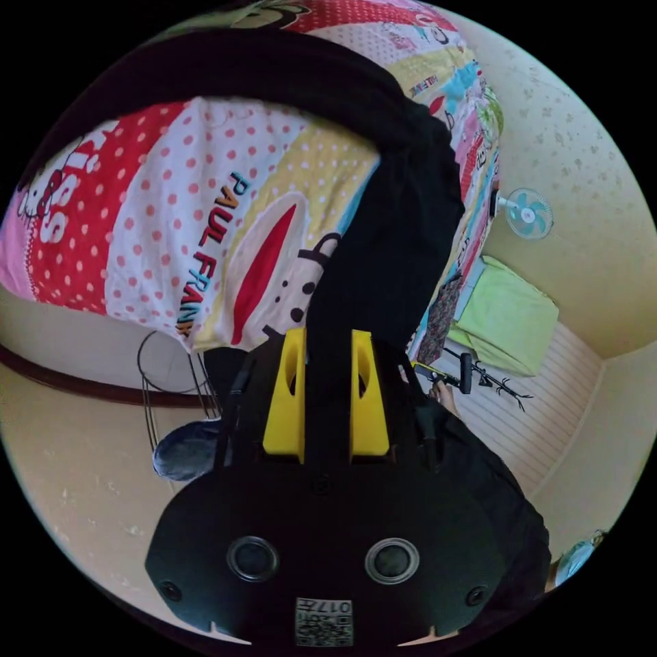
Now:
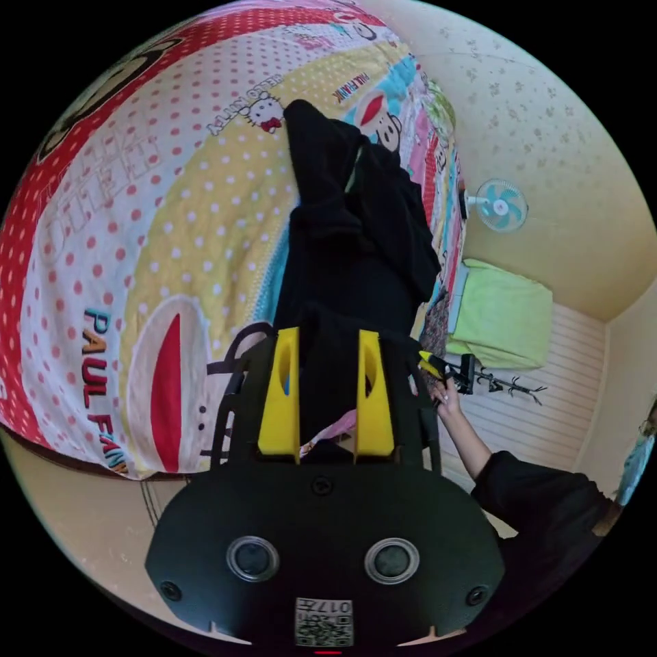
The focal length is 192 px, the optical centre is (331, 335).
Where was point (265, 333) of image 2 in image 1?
[339, 243]
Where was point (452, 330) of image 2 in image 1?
[458, 318]
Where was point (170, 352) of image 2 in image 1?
[281, 228]
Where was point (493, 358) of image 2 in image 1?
[489, 354]
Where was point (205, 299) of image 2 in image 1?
[313, 203]
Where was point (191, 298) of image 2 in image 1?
[305, 198]
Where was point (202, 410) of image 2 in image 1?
[285, 284]
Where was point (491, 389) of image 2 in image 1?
[480, 383]
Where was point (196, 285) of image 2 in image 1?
[310, 191]
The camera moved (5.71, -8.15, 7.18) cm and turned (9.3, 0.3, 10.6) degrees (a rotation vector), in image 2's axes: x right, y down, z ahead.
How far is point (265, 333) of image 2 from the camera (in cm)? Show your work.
Same point in image 1: (339, 243)
Lens distortion: small
Corrected for the turn = (339, 243) rotated by (-9.3, -0.3, -10.6) degrees = (324, 279)
Disparity in x = 324 - 265 = 59 px
Pixels from centre = 324 - 331 = -7 px
Depth = (focal length * move right - pixels from centre * move ahead) / disparity = (192 * 5.71 - (-7) * 7.18) / 59 = (1096.32 - (-50.26)) / 59 = 1146.58 / 59 = 19.4 cm
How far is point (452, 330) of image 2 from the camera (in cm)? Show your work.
Same point in image 1: (458, 318)
Lens distortion: too large to triangulate
Estimated depth: about 174.1 cm
